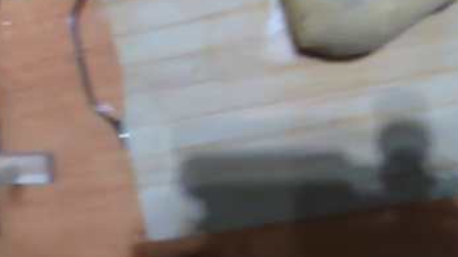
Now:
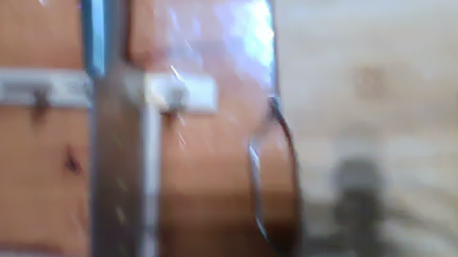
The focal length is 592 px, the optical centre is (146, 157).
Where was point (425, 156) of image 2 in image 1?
[234, 6]
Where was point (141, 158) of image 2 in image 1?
out of view
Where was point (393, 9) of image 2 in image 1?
out of view
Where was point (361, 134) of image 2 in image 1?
out of view
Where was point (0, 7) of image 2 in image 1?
out of view
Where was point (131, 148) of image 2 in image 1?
out of view
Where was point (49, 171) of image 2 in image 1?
out of view
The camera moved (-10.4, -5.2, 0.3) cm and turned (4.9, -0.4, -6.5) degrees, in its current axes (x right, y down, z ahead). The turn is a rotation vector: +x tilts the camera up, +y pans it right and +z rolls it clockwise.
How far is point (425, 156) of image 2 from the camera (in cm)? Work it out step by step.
Same point in image 1: (234, 6)
Lens distortion: small
With the camera's turn undone = (234, 6) rotated by (-4.9, 0.4, 6.5) degrees = (250, 70)
Shift in x = 250 − 425 = -175 px
Pixels from centre = 250 − 146 = 104 px
Depth = (focal length × move right − pixels from centre × move ahead) ÷ shift = (592 × (-10.4) − 104 × 0.3) ÷ (-175) = (-6156.8 − 31.2) ÷ (-175) = -6188 ÷ (-175) = 35.4 cm
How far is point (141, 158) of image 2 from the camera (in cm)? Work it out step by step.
Same point in image 1: out of view, so can't triangulate
Depth ≈ 37.9 cm
